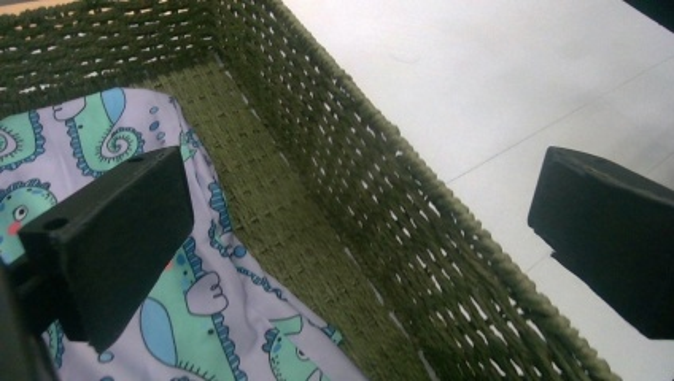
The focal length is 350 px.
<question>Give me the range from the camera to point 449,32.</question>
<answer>16.3 inches</answer>
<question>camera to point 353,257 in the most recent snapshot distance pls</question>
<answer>9.6 inches</answer>
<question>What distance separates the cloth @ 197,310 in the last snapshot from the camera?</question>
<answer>7.2 inches</answer>
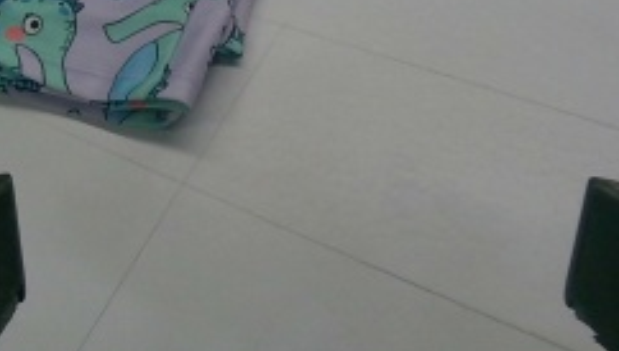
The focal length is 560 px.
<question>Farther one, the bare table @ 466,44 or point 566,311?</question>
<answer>The bare table @ 466,44</answer>
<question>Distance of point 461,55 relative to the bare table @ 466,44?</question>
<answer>0.3 inches</answer>
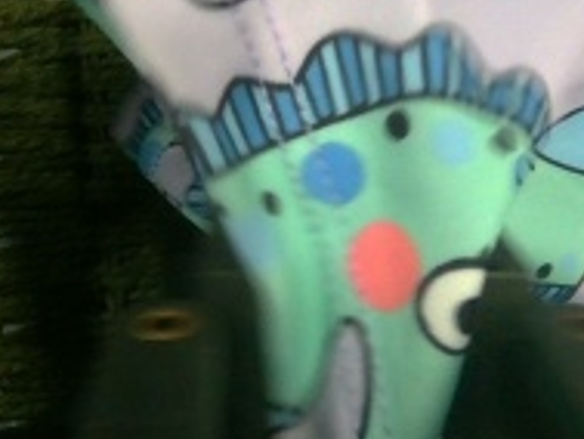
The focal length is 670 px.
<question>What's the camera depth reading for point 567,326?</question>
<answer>2.9 inches</answer>
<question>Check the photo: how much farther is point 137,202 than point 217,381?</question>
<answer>5.1 inches</answer>
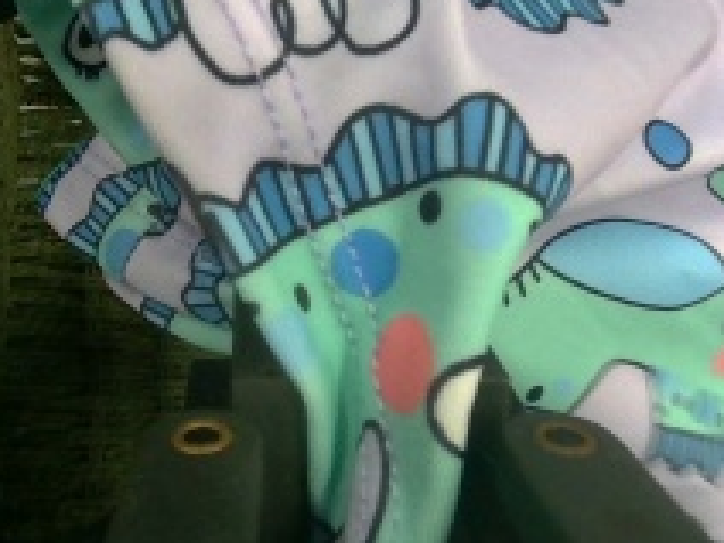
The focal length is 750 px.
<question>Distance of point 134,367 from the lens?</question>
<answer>10.8 inches</answer>
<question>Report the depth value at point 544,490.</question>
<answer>2.6 inches</answer>
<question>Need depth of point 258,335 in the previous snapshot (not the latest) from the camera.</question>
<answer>3.0 inches</answer>
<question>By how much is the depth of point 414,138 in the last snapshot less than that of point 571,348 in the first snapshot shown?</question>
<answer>1.4 inches</answer>
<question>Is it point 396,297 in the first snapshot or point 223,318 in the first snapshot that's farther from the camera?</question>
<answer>Point 396,297 in the first snapshot</answer>
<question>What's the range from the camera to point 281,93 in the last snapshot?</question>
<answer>3.0 inches</answer>
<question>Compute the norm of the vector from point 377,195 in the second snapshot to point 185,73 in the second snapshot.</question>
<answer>3.5 inches</answer>
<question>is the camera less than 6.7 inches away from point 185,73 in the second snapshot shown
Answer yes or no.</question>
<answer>No</answer>
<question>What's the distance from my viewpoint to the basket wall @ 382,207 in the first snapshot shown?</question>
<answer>7.2 inches</answer>
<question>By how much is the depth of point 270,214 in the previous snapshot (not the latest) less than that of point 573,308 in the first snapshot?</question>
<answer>7.0 inches</answer>
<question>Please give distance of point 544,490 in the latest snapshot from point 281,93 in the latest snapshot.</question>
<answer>1.8 inches</answer>
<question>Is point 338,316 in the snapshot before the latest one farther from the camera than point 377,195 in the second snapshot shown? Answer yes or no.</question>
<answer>No</answer>
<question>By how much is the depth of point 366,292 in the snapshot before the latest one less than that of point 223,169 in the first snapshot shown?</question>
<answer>7.4 inches</answer>
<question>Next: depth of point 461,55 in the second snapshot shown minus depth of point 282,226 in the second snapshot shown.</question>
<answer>1.6 inches</answer>
